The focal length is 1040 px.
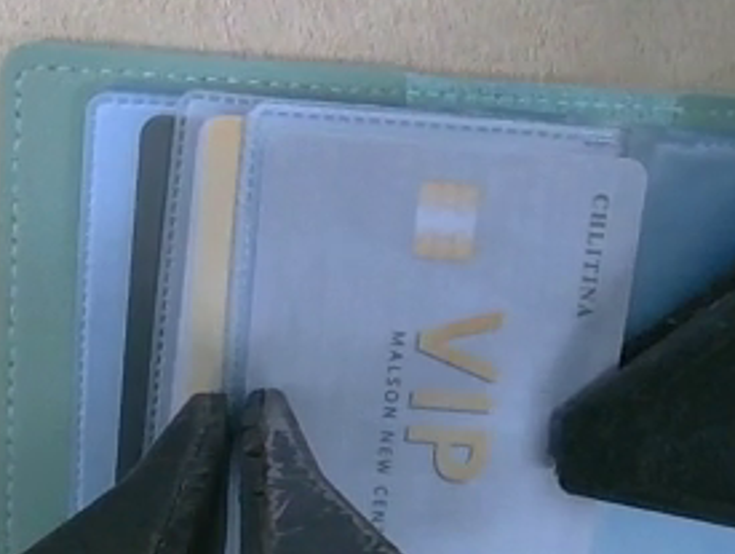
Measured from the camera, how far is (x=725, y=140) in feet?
0.561

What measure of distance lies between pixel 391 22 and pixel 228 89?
27 millimetres

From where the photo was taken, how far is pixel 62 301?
5.99 inches

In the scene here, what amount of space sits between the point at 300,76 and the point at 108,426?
60 mm

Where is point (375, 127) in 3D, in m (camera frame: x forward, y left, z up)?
(0.155, -0.001, 0.022)

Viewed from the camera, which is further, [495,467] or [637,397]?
[495,467]

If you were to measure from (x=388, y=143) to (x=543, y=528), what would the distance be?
0.070 meters

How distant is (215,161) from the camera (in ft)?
0.496

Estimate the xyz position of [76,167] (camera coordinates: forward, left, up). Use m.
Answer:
(0.149, 0.043, 0.016)

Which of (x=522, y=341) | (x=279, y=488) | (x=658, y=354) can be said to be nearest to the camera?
(x=279, y=488)

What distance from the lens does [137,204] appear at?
151 millimetres

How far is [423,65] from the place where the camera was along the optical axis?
0.159m

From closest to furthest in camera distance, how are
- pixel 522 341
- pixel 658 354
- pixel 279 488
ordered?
pixel 279 488 → pixel 658 354 → pixel 522 341

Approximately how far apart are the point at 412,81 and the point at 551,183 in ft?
0.087

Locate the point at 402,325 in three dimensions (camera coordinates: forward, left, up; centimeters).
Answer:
(16.2, -0.5, -0.7)

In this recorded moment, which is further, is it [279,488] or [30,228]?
[30,228]

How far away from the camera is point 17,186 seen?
148mm

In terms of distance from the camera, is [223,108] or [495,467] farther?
[495,467]

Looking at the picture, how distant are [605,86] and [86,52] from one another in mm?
80

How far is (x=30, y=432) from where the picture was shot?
0.510 feet

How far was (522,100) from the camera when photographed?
163 millimetres

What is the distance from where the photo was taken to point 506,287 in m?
0.164
